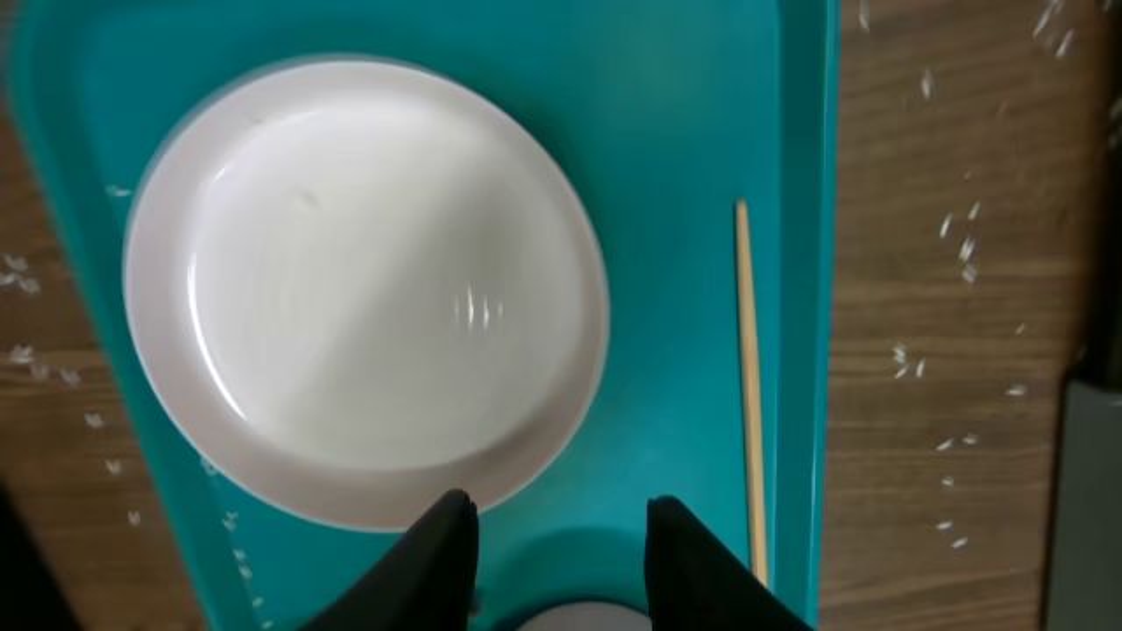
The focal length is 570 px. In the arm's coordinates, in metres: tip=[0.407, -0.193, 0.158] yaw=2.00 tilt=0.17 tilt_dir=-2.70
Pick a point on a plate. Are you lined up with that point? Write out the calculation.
Plate: pixel (367, 288)
Going straight down, the gripper lands at: (562, 298)
Error right in the picture ≈ -0.083 m
Error up in the picture ≈ 0.002 m
Picture right, in the arm's axes = (cos(yaw), sin(yaw)) = (cos(2.00), sin(2.00)) = (-0.416, 0.909)
Picture up, in the arm's axes = (-sin(yaw), cos(yaw)) = (-0.909, -0.416)
Move = error right * picture right + error up * picture up = -0.083 * (-0.416, 0.909) + 0.002 * (-0.909, -0.416) = (0.033, -0.076) m
New position = tip + move = (0.407, -0.193) + (0.033, -0.076) = (0.440, -0.269) m
Distance to move = sqrt(0.033^2 + (-0.076)^2) = 0.083 m
Lined up (within 0.02 m)? 0.083 >= 0.02, so no
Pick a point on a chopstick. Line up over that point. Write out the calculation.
Chopstick: pixel (751, 386)
Going straight down, the gripper lands at: (562, 298)
Error right in the picture ≈ 0.084 m
Error up in the picture ≈ -0.041 m
Picture right, in the arm's axes = (cos(yaw), sin(yaw)) = (cos(2.00), sin(2.00)) = (-0.416, 0.909)
Picture up, in the arm's axes = (-sin(yaw), cos(yaw)) = (-0.909, -0.416)
Move = error right * picture right + error up * picture up = 0.084 * (-0.416, 0.909) + (-0.041) * (-0.909, -0.416) = (0.002, 0.093) m
New position = tip + move = (0.407, -0.193) + (0.002, 0.093) = (0.409, -0.100) m
Distance to move = sqrt(0.002^2 + 0.093^2) = 0.093 m
Lined up before moving (within 0.02 m)? 0.093 >= 0.02, so no
